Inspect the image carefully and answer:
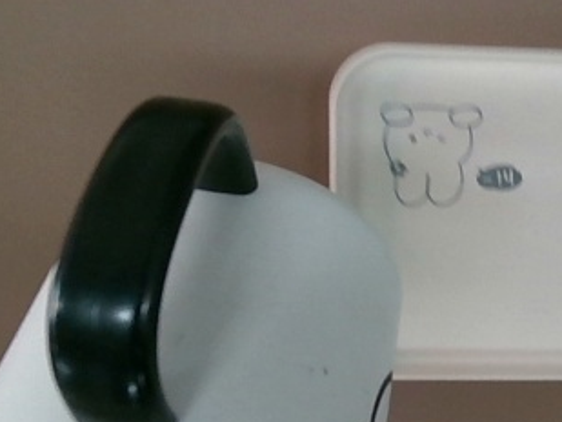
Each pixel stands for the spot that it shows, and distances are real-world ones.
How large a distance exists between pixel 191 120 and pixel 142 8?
304 mm

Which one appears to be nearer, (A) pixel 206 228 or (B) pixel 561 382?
(A) pixel 206 228

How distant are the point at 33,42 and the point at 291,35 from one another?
14.4 cm

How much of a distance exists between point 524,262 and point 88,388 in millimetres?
373

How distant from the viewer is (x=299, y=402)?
0.468ft

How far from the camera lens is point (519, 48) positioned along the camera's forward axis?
39.5 cm

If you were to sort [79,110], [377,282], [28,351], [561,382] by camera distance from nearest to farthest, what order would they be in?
[28,351] → [377,282] → [79,110] → [561,382]

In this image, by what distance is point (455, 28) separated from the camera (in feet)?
1.299

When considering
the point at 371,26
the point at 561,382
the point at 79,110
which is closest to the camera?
the point at 371,26

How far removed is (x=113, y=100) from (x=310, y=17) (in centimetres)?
12.4

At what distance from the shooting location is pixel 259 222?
0.531ft

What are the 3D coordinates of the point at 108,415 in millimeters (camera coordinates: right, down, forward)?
(-28, 33, 119)

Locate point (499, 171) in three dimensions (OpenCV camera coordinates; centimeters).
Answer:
(13.4, -2.4, 42.0)

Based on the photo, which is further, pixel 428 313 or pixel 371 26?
pixel 428 313

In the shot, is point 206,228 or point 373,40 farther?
point 373,40

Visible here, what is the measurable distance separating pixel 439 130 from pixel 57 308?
0.334 metres

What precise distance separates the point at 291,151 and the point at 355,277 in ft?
0.886

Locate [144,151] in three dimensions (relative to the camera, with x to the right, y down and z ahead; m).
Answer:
(-0.022, -0.010, 0.125)

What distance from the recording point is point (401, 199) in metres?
0.432

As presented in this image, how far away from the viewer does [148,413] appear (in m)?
0.120

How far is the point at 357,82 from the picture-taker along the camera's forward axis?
411 mm

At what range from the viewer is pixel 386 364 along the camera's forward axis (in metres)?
0.167

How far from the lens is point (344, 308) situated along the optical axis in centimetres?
16.0
